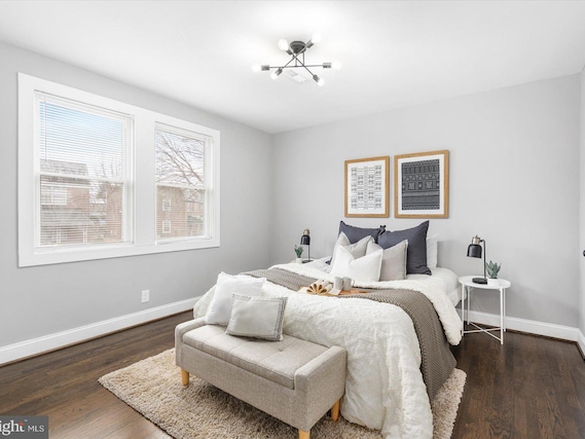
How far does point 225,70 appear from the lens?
9.73ft

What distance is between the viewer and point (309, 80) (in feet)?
10.1

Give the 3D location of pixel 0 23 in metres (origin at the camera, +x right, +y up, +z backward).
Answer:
(-2.06, 1.39, -2.35)

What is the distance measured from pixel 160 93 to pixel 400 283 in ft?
10.4

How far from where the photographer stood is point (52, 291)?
9.49ft

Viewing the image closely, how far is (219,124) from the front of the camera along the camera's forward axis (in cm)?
432

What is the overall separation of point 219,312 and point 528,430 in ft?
6.46

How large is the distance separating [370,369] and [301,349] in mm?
407

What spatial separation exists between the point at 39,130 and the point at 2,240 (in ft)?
3.16

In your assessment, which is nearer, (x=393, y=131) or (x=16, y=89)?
(x=16, y=89)

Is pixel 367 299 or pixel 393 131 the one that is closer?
pixel 367 299

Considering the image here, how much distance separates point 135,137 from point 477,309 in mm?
4101

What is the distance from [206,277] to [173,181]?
1.28 metres

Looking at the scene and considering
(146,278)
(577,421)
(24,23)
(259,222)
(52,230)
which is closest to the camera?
(577,421)

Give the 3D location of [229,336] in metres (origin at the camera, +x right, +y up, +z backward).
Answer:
(-0.40, -0.75, -2.05)

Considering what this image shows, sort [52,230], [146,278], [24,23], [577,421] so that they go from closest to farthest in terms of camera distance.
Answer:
1. [577,421]
2. [24,23]
3. [52,230]
4. [146,278]

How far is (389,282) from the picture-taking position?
2586 millimetres

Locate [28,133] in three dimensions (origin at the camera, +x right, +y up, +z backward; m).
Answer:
(-2.17, 0.71, -2.73)

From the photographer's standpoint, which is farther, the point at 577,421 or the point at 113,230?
the point at 113,230

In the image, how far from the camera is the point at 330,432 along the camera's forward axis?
1744mm

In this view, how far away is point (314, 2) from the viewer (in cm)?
199

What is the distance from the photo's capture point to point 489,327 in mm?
3259

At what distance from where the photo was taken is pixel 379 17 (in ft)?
6.96
